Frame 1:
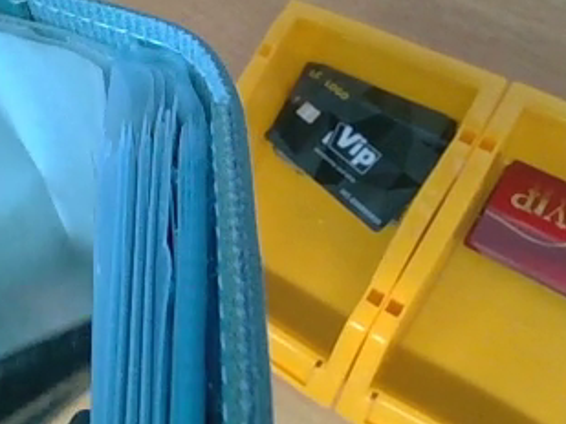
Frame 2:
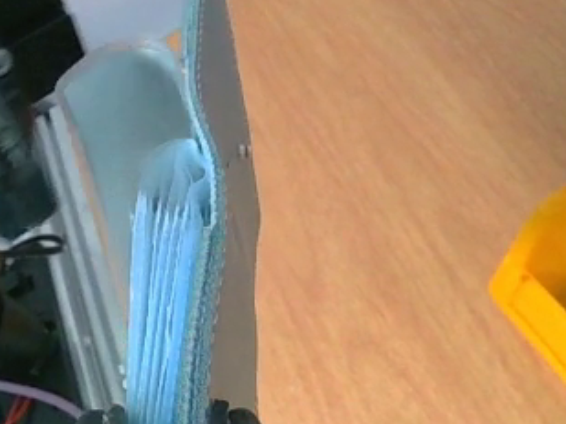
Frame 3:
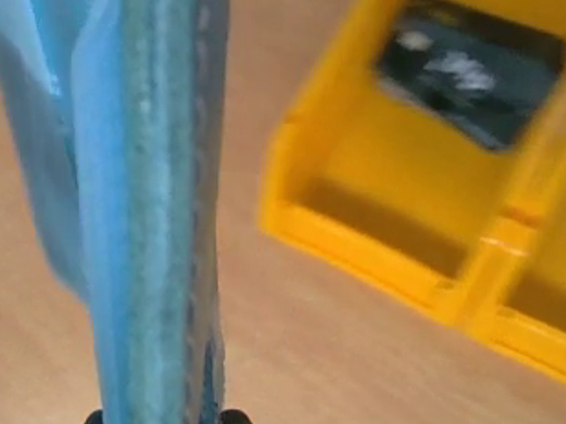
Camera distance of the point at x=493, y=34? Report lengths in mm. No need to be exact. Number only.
413
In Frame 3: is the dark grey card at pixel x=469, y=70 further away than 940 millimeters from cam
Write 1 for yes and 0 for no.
0
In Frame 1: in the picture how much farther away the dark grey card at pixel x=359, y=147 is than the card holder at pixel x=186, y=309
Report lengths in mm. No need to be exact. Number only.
330
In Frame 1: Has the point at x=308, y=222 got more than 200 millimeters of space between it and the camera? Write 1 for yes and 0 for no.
1
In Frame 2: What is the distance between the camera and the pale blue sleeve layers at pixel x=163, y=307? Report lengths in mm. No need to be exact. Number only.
93
